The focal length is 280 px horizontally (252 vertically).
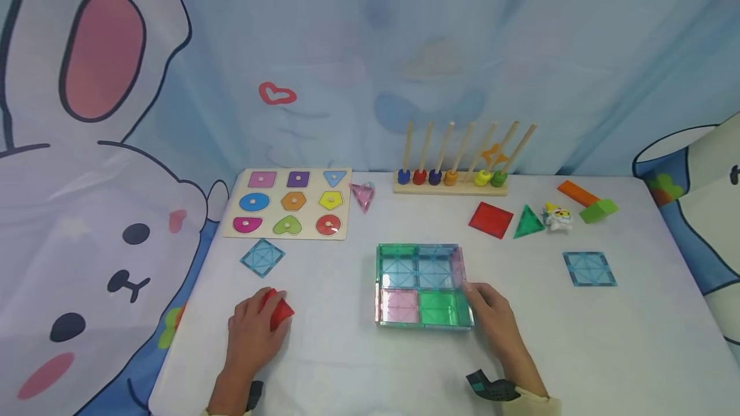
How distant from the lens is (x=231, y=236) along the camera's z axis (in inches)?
25.91

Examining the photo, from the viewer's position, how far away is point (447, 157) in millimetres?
596

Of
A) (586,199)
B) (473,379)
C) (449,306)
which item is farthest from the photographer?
(586,199)

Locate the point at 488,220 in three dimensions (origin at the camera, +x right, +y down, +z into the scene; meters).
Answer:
(0.286, 0.032, 0.616)

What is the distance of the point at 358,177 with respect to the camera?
0.706 m

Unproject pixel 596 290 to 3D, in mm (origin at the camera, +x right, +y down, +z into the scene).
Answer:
(449, 175, 524)

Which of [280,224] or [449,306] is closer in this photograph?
[449,306]

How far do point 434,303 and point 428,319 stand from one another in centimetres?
3.4

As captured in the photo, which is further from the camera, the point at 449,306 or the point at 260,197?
the point at 260,197

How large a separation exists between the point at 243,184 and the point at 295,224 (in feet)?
0.683

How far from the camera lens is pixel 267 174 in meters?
0.747

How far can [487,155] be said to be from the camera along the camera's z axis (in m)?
0.586

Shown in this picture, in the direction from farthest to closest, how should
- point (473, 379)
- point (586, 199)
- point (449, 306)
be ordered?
point (586, 199), point (449, 306), point (473, 379)

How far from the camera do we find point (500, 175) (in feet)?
2.029

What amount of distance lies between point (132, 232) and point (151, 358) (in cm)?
27.2

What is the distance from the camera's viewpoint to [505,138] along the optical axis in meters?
0.545

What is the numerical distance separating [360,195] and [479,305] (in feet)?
1.206

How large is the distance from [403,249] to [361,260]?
9.6cm

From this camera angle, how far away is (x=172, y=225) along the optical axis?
1.710 feet

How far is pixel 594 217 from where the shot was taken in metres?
0.560

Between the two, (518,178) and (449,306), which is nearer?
(449,306)

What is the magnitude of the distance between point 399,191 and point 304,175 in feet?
0.831

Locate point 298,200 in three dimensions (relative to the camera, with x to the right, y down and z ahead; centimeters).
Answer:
(-15.4, -2.0, 69.5)
